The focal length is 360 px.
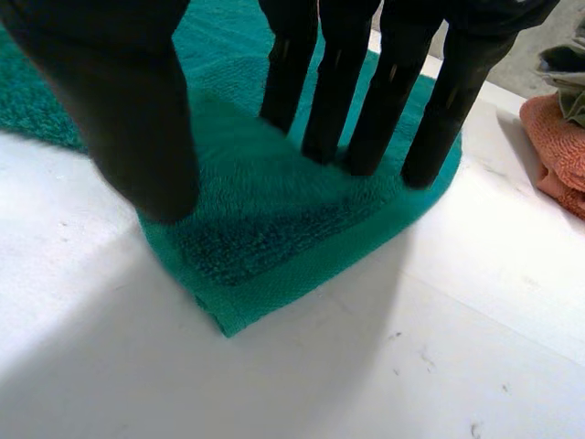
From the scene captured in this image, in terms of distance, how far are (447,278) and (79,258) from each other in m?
0.141

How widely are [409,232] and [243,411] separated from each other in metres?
0.111

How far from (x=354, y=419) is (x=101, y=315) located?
0.076 metres

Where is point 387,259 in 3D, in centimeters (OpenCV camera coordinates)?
(4.1, 1.8, 15.2)

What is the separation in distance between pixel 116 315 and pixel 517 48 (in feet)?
2.119

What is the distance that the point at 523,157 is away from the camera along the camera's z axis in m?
0.306

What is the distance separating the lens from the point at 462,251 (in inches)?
6.86

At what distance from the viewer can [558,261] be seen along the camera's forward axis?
195mm

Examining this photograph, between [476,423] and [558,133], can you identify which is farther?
[558,133]

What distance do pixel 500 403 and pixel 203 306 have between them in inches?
3.99

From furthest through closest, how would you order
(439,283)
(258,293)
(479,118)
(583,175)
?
(479,118), (583,175), (439,283), (258,293)

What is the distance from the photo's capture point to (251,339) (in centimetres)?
10.7

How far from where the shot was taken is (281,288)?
0.403 ft

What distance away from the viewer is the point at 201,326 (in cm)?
10.6

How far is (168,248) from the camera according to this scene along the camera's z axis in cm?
12.1

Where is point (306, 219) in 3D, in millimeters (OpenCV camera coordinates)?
(7, 1, 148)

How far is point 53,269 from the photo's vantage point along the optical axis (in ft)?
0.345

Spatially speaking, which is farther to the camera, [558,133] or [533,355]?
[558,133]

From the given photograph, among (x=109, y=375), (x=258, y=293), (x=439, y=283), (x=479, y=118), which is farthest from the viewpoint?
(x=479, y=118)

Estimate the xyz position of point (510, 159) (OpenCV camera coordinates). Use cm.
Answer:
(18.1, -4.7, 29.3)

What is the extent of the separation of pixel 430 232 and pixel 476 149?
0.149 metres

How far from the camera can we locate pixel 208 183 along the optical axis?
0.486ft

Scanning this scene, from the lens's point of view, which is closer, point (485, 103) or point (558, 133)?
point (558, 133)
